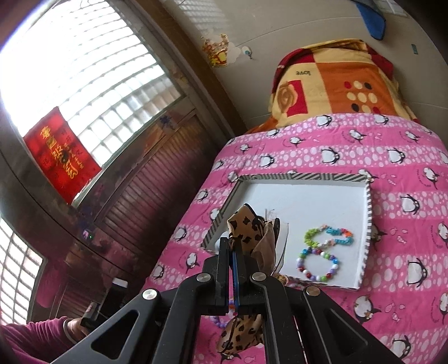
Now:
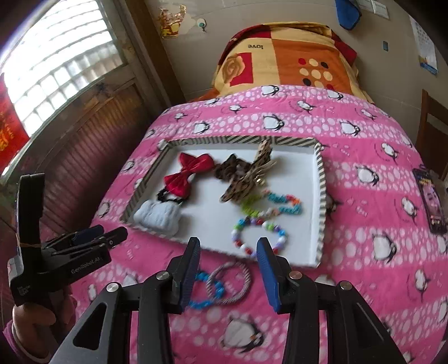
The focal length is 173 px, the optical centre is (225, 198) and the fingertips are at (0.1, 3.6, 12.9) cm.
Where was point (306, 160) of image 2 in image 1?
[358, 194]
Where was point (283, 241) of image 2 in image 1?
[336, 268]
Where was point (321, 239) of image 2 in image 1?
[364, 266]
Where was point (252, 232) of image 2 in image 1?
[312, 260]
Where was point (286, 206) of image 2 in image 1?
[341, 238]
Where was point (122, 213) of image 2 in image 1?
[202, 240]
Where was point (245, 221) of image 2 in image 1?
[308, 251]
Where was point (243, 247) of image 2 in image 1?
[305, 272]
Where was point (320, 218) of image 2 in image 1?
[365, 248]
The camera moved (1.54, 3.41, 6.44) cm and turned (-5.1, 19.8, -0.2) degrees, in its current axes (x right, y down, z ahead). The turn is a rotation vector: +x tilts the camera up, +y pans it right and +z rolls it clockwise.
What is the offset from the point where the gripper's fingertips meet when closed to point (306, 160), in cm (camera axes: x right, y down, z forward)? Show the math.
Match in image 1: (358, 194)
Lens distortion: too large to triangulate
Depth by eye ≈ 29.4 cm
Right of the camera ≈ 15.2 cm
Down from the camera ≈ -7.1 cm
Offset = (right, down, depth) - fingertips = (15.2, -7.1, 29.4) - (0.1, 3.6, 12.9) = (15.1, -10.7, 16.5) cm
Is that point where the fingertips would close? no
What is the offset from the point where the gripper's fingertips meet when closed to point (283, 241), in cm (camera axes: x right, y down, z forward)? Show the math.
Match in image 1: (336, 268)
Lens distortion: too large to triangulate
Depth by eye ≈ 21.8 cm
Right of the camera ≈ 7.8 cm
Down from the camera ≈ 5.7 cm
Offset = (right, down, depth) - fingertips = (7.8, 5.7, 21.8) - (0.1, 3.6, 12.9) = (7.7, 2.1, 8.9) cm
Is that point where the fingertips would close? no
